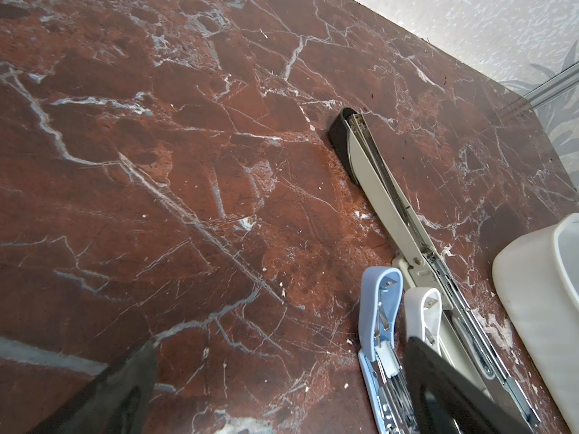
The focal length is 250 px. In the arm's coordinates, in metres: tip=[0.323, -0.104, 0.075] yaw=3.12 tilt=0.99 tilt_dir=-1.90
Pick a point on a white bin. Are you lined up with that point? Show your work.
White bin: at (558, 269)
Going straight down, the gripper lands at: (230, 350)
Gap right in the image ≈ 0.278 m
Gap up in the image ≈ 0.055 m
Image right, in the arm's axes = (cos(yaw), sin(yaw)) = (cos(3.12), sin(3.12)) = (-1.000, 0.022)
Image up, in the arm's axes = (-sin(yaw), cos(yaw)) = (-0.022, -1.000)
Move = gap right × image right + gap up × image up = 0.278 × (-1.000, 0.022) + 0.055 × (-0.022, -1.000) = (-0.279, -0.049) m
Goal = tip + move = (0.323, -0.104) + (-0.279, -0.049) = (0.044, -0.153) m
Distance to move = √((-0.279)² + (-0.049)²) = 0.283 m
Lined up (within 0.02 m)? 0.283 ≥ 0.02, so no
